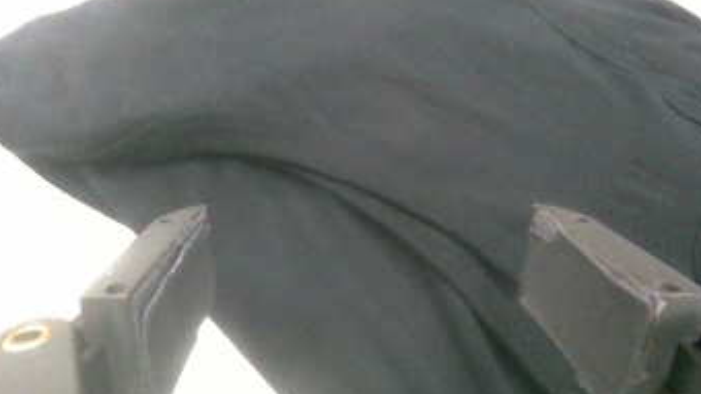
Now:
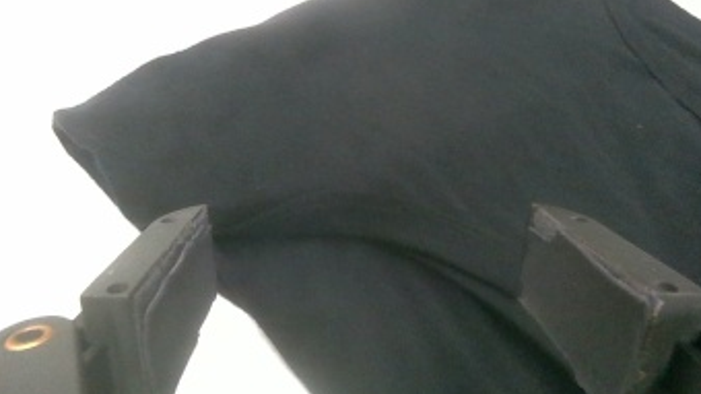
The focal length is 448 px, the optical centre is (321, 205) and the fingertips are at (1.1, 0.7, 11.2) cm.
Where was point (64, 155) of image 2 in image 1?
out of view
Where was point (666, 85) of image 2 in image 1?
[541, 13]
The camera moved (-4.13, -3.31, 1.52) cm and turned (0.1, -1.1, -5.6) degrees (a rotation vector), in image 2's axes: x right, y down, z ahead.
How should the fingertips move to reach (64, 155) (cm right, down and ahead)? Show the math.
In image 1: out of view, so can't triangulate
Depth ~ 16.9 cm
Right of the camera = (x - centre x) * depth / focal length = (64 - 321) * 16.9 / 448 = -9.7 cm
Down from the camera = (y - centre y) * depth / focal length = (155 - 205) * 16.9 / 448 = -1.9 cm
From the fingertips = (right, down, depth) - fingertips = (-9.7, -1.9, 16.9) - (1.1, 0.7, 11.2) = (-10.8, -2.6, 5.7) cm
Is that point where the fingertips would close? no
